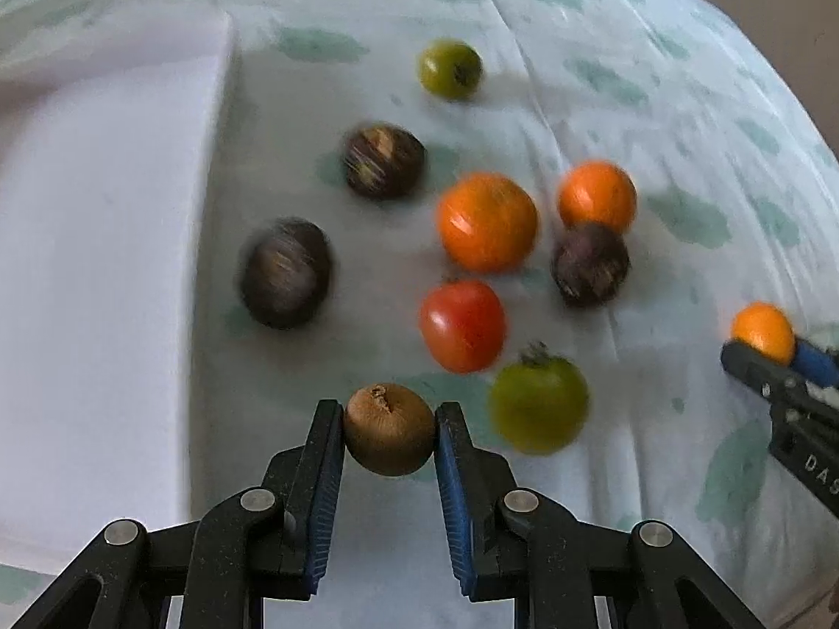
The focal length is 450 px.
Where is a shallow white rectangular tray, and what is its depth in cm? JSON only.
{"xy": [22, 407], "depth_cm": 14.2}
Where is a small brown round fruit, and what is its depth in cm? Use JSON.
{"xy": [390, 430], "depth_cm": 10.6}
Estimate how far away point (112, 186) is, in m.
0.194
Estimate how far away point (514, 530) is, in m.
0.070
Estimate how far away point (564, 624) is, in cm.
4.5
